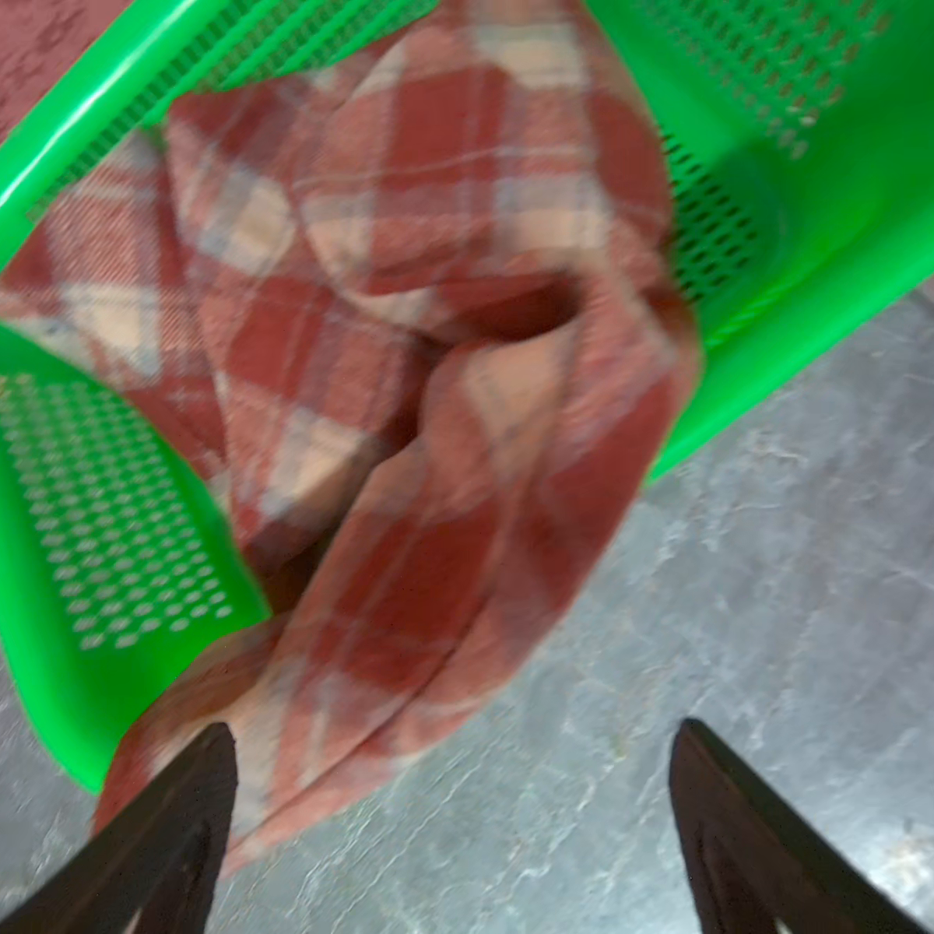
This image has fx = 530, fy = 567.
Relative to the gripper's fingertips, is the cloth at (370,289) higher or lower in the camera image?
higher

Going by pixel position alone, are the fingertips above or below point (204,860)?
above

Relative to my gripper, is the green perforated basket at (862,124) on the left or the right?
right

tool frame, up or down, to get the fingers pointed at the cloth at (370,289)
up

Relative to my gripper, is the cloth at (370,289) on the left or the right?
left

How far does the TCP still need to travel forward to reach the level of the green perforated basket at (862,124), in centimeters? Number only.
14.8

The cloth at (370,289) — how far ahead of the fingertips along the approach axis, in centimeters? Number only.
13.8

